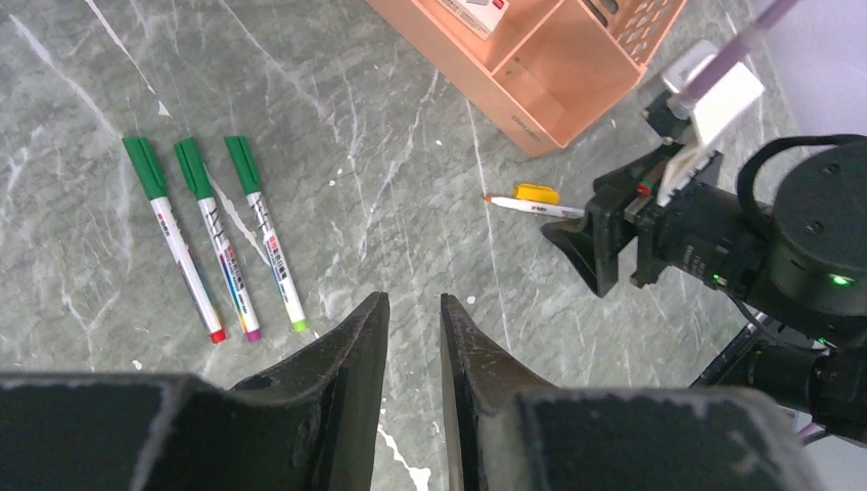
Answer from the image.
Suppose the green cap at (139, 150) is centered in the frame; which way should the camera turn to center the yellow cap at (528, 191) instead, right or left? Right.
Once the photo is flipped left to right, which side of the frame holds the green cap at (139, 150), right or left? Right.
